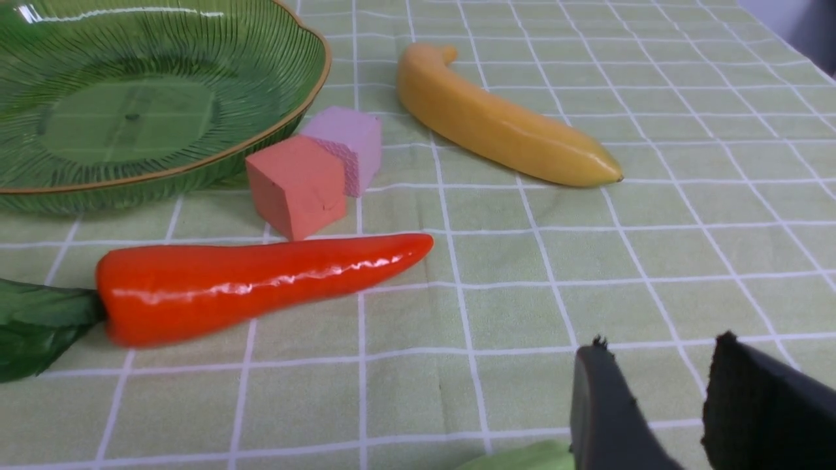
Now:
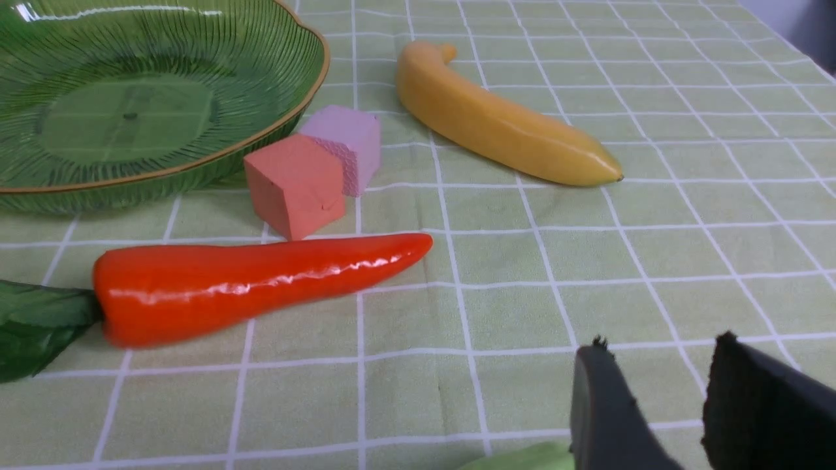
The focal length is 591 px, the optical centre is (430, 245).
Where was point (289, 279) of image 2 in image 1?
[290, 279]
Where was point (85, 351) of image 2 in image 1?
[88, 350]
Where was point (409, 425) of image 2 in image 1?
[410, 424]
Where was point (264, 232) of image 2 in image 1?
[265, 232]
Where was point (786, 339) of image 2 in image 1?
[785, 338]
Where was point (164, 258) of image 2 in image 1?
[166, 258]
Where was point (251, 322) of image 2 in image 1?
[253, 322]
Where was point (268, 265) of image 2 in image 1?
[270, 265]
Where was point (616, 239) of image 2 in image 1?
[616, 240]
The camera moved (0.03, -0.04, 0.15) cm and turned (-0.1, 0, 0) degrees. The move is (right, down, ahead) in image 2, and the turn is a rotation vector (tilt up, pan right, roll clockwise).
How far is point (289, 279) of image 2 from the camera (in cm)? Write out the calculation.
Match in image 1: (290, 279)
Lens distortion: small
With the camera's turn undone = (290, 279) rotated by (0.1, 0, 0) degrees = (290, 278)
Shift in x = 290 − 289 = 1 px, too small to triangulate
Depth ≈ 25.5 cm
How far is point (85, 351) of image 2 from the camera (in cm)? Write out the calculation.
Match in image 1: (88, 350)
Lens distortion: small
With the camera's turn undone = (88, 350) rotated by (0.1, 0, 0) degrees = (88, 349)
Shift in x = 88 − 85 = 3 px, too small to triangulate
Depth ≈ 24.8 cm
